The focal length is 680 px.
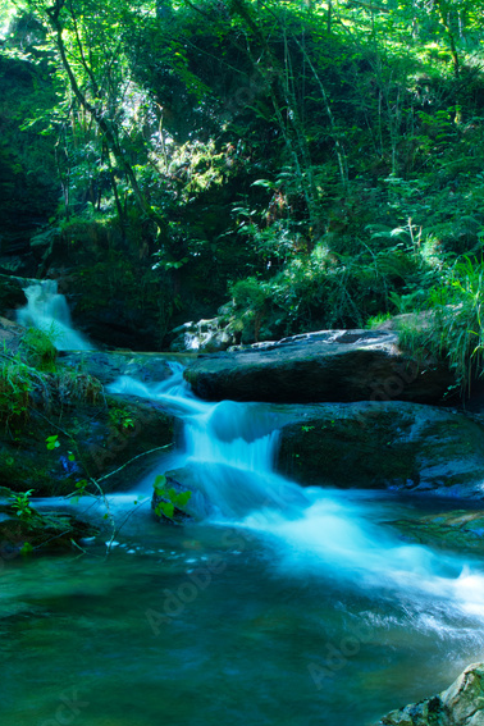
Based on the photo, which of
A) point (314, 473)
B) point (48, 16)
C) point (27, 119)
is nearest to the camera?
point (314, 473)

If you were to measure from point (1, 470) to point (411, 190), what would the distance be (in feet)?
25.0

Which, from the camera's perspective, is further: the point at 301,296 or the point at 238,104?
the point at 238,104

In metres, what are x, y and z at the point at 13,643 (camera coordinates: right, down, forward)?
(-1.26, 1.55, 3.76)

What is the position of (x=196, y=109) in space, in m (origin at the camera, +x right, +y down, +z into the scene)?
(-0.96, -5.43, 15.07)

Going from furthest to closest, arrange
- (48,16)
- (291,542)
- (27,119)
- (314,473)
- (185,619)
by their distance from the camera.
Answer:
1. (27,119)
2. (48,16)
3. (314,473)
4. (291,542)
5. (185,619)

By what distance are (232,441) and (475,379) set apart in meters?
2.98

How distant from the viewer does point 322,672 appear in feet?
11.5

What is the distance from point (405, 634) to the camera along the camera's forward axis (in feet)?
13.2

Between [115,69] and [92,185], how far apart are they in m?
2.57

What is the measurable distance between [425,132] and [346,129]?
151cm

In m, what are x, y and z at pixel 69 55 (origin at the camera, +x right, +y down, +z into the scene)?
(-3.46, -6.20, 14.37)

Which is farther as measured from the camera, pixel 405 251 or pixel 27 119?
pixel 27 119

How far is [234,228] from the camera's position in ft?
45.0

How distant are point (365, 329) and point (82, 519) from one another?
187 inches

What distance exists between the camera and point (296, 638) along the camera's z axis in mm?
3986

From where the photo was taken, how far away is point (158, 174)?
1502 centimetres

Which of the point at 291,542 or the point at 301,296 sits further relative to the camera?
the point at 301,296

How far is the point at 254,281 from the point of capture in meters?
11.6

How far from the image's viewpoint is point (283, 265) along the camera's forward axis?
40.9 ft

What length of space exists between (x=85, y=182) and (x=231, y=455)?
9.95 metres

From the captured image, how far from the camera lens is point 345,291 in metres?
10.5

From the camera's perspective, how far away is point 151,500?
668 cm
